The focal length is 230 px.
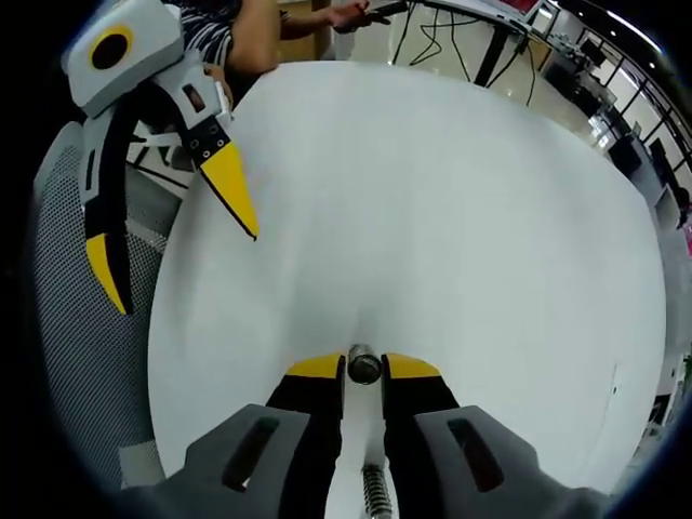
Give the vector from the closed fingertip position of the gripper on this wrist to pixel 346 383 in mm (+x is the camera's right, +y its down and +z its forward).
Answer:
(-9, 24, 12)

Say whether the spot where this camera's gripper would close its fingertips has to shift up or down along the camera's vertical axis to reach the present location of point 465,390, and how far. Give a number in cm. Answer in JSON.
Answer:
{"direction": "down", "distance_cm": 3.8}

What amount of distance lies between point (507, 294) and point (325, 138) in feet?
0.723

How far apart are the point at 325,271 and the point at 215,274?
91 mm

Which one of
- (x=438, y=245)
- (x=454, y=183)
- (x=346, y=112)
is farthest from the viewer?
(x=346, y=112)

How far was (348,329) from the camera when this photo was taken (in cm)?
15.0

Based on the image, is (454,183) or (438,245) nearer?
(438,245)

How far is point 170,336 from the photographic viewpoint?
0.141 m

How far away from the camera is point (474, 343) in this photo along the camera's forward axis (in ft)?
0.482

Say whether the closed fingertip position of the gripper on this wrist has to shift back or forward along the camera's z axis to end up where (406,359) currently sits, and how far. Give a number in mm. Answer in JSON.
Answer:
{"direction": "back", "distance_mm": 26}

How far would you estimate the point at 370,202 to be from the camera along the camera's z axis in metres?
0.182

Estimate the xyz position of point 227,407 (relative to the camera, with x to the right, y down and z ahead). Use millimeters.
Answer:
(-96, 114, 126)

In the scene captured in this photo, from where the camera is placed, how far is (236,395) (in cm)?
13.0

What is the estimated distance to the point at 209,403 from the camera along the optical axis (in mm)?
125

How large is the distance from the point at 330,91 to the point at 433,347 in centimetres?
30.1

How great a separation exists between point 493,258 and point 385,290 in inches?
3.88

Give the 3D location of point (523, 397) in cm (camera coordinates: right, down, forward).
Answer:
(14.7, 12.2, 12.9)

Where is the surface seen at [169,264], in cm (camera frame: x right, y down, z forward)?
(-17.2, 0.7, 16.1)

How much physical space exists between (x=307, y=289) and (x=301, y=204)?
0.070 meters

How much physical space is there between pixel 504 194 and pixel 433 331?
0.157 metres

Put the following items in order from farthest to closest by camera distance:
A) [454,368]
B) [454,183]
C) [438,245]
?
[454,183] > [438,245] > [454,368]

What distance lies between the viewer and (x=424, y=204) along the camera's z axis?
182 millimetres

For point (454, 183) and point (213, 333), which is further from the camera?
point (454, 183)

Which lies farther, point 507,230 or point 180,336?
point 507,230

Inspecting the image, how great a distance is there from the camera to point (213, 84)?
85mm

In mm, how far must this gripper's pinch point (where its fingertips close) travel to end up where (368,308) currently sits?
40

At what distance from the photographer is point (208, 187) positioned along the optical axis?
0.615ft
